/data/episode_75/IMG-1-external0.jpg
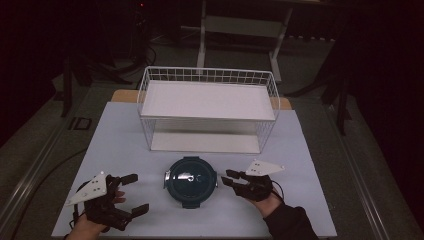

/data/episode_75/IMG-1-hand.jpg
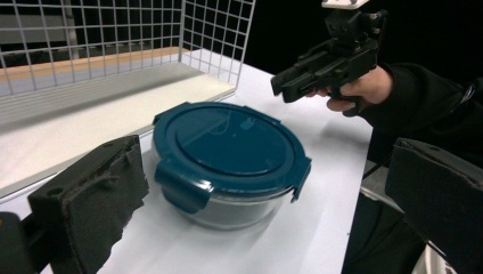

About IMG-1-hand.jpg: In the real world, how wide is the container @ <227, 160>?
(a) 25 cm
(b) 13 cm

(b) 13 cm

